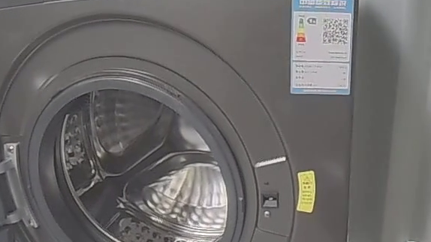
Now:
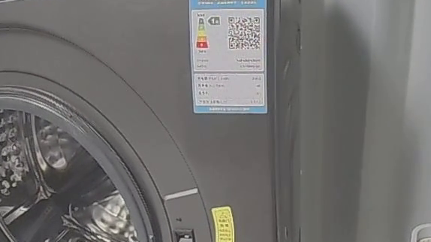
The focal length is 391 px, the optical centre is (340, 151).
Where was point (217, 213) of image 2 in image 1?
[302, 176]
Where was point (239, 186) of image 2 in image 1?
[323, 154]
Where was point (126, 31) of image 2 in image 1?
[236, 25]
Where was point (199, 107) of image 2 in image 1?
[295, 88]
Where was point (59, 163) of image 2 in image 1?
[117, 148]
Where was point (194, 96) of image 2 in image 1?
[291, 80]
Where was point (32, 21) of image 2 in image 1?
[147, 13]
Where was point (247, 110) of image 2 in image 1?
[334, 92]
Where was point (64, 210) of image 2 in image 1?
[119, 192]
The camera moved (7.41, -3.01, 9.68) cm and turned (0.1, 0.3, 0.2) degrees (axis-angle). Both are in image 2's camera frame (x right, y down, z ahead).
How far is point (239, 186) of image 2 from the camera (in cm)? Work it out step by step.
Same point in image 1: (323, 154)
Lens distortion: small
With the camera's turn undone = (323, 154) rotated by (-0.1, -0.3, -0.2) degrees = (321, 155)
Shift in x = 321 - 239 = 82 px
Pixels from centre = 321 - 340 = -19 px
Depth = (focal length * move right - pixels from centre * move ahead) / shift = (391 * 7.41 - (-19) * 9.68) / 82 = (2897.31 - (-183.92)) / 82 = 3081.23 / 82 = 37.6 cm
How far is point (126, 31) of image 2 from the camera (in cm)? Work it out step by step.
Same point in image 1: (236, 25)
Lens distortion: too large to triangulate
Depth: about 31.7 cm
